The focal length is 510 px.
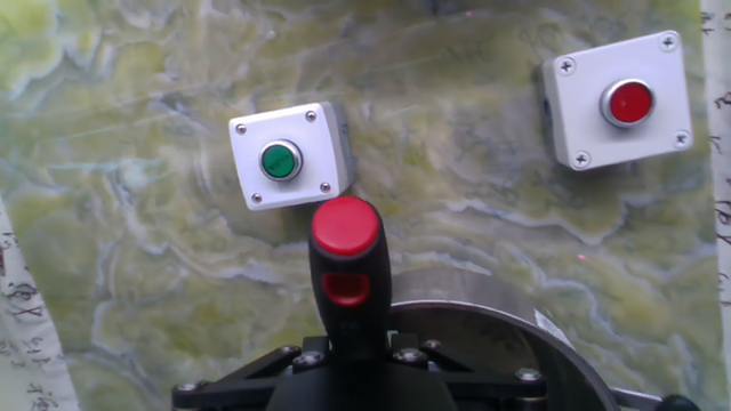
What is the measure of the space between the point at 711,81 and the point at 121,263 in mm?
516

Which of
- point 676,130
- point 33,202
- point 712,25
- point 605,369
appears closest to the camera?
point 676,130

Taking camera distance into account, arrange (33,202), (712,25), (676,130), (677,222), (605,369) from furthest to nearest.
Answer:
(33,202) > (605,369) > (677,222) > (712,25) > (676,130)

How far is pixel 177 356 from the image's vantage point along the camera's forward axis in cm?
49.7

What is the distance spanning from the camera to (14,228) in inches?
19.12

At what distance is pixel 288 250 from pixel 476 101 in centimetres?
20.7

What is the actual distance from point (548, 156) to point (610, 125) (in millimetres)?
90

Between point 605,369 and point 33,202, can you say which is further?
point 33,202

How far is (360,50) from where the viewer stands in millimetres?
417

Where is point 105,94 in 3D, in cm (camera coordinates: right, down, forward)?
(-23.0, -9.3, 45.4)

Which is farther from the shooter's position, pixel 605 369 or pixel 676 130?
pixel 605 369

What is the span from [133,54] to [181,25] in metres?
0.050

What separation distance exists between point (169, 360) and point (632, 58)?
1.520 feet

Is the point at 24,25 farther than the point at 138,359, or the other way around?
the point at 138,359

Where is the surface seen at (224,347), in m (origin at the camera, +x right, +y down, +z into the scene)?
(-0.136, 0.139, 0.488)

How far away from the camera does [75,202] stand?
0.476 meters

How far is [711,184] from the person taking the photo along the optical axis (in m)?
0.400

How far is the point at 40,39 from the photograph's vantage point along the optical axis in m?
0.451

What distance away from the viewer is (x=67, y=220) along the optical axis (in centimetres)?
48.1

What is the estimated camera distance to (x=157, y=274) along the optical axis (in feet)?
1.578

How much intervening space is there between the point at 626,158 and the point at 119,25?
40.9 centimetres

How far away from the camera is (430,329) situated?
0.438 metres

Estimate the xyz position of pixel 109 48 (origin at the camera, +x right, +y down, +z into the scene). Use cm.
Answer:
(-22.3, -13.1, 44.5)
